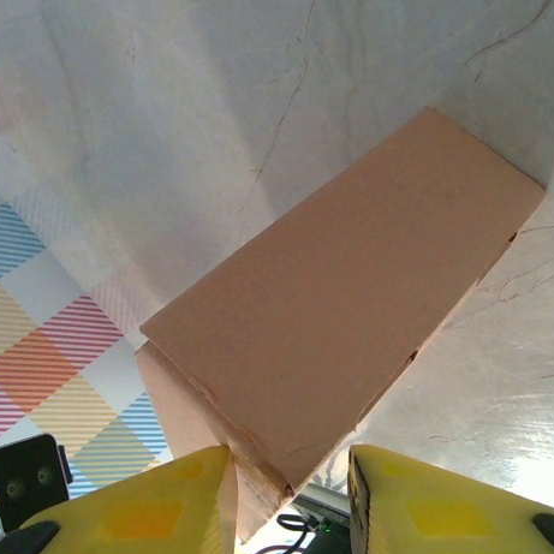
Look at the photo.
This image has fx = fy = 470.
Check the distance from my fingertips to the box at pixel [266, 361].
Answer: 2.4 cm
